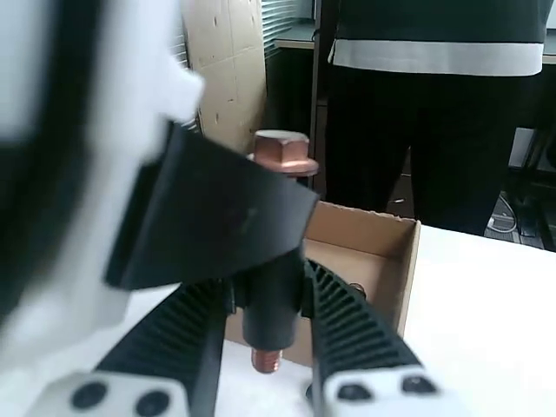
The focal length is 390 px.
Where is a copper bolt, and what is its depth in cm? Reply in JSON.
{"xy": [265, 360], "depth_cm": 14.4}
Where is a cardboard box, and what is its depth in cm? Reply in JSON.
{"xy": [369, 248], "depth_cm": 41.0}
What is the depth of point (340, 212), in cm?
40.4
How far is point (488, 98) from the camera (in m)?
0.662
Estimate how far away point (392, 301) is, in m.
0.353
